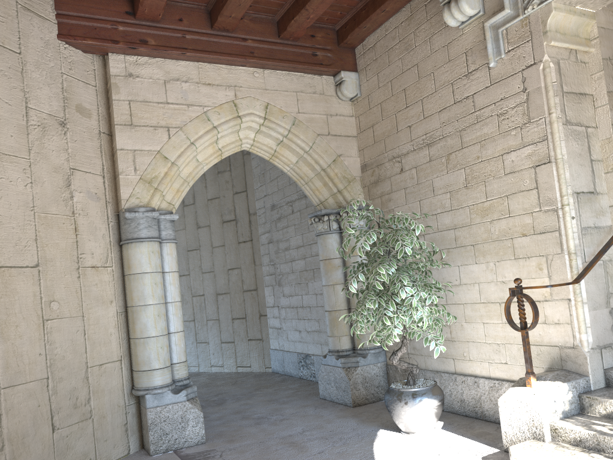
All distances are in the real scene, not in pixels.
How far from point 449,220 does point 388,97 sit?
124cm

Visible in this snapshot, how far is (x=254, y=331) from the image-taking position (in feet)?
23.4

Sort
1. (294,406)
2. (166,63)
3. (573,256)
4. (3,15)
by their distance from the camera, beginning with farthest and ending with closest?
(294,406) → (166,63) → (3,15) → (573,256)

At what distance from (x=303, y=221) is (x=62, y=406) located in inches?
129

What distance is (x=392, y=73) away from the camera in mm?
4368

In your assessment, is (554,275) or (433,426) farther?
(433,426)

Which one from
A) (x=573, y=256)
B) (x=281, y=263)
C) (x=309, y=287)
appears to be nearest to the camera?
(x=573, y=256)

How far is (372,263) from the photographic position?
11.9 feet

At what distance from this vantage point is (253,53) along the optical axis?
4.34 m

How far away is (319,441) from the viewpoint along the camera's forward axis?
363cm

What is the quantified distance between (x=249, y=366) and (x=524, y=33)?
5324mm

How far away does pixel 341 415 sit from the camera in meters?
4.29

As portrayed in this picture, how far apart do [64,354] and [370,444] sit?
2048mm

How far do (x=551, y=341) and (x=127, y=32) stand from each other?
3.59 m

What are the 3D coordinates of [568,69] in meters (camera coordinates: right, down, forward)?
(1.57, -1.11, 3.19)

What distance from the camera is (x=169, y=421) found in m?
3.80

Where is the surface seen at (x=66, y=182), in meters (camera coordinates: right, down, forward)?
(-1.61, -0.49, 3.57)

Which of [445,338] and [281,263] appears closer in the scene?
[445,338]

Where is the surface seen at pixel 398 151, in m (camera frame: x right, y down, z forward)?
(0.76, -0.85, 4.36)

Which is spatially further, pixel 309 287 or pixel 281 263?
pixel 281 263

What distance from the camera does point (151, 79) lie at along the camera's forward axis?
405 cm

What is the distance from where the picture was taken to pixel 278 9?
434cm

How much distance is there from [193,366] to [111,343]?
4.15 m
